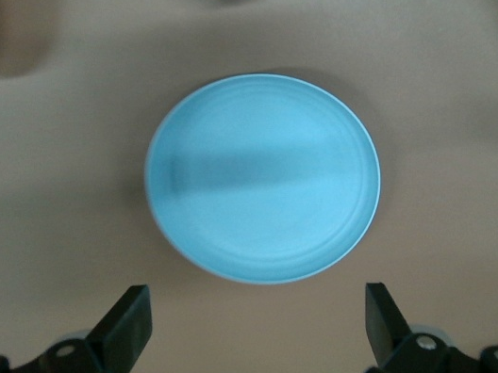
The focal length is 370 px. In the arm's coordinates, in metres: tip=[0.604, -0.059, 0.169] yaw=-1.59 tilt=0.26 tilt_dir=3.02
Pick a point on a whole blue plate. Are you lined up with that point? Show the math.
Whole blue plate: pixel (261, 176)
Spot straight below the gripper: (273, 153)
Gap right in the image ≈ -0.012 m
Gap up in the image ≈ -0.022 m
Image right, in the arm's axes = (cos(yaw), sin(yaw)) = (cos(-1.59), sin(-1.59)) = (-0.019, -1.000)
Image up, in the arm's axes = (-sin(yaw), cos(yaw)) = (1.000, -0.019)
Move = gap right * image right + gap up * image up = -0.012 * (-0.019, -1.000) + (-0.022) * (1.000, -0.019) = (-0.022, 0.012) m
New position = tip + move = (0.604, -0.059) + (-0.022, 0.012) = (0.582, -0.047) m
Distance to move = sqrt((-0.022)^2 + 0.012^2) = 0.025 m
Lined up (within 0.02 m)? 0.025 >= 0.02, so no
